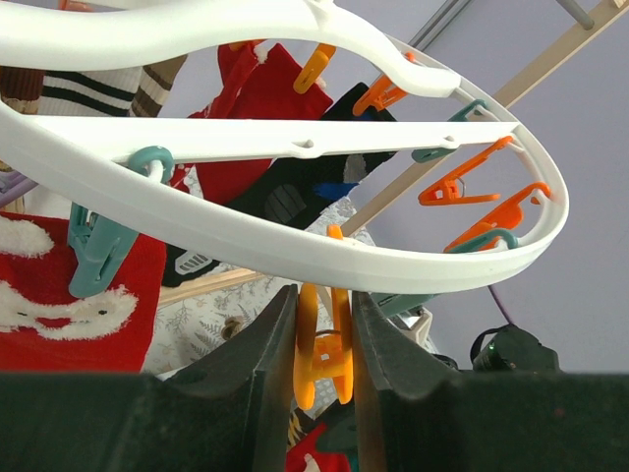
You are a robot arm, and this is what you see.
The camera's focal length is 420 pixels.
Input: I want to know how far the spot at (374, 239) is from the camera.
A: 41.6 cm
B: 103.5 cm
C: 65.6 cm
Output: B
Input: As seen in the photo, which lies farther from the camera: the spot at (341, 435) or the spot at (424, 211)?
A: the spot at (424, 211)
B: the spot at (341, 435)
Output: A
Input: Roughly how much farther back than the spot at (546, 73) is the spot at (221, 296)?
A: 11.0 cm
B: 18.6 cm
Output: B
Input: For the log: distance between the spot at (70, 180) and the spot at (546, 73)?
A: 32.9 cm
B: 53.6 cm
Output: B
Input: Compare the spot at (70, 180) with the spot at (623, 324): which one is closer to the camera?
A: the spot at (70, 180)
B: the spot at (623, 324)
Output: A
